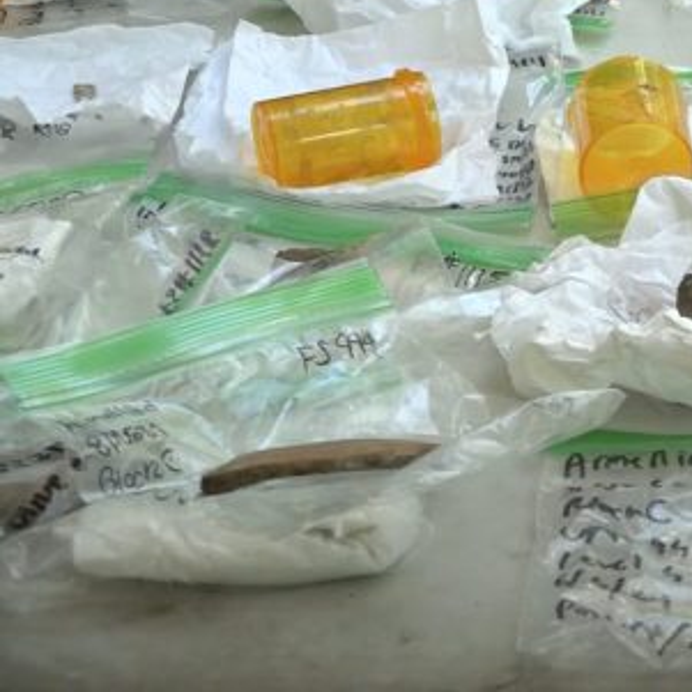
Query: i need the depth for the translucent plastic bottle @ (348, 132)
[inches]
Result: ~37.6 in.
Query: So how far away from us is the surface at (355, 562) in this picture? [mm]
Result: ~754 mm.
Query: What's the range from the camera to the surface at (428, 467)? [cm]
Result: ~77.5 cm.
